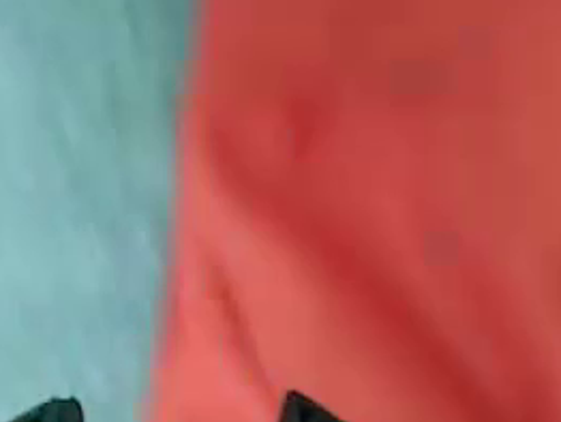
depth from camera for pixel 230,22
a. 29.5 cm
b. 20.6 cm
b.
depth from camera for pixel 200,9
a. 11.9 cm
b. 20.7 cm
b.
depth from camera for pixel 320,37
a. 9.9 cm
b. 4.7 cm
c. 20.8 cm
c.
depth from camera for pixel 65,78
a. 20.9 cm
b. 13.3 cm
a.
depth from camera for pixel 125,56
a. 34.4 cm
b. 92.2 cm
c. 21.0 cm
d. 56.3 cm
c.
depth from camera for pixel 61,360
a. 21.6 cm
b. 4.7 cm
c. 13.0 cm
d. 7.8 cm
a.
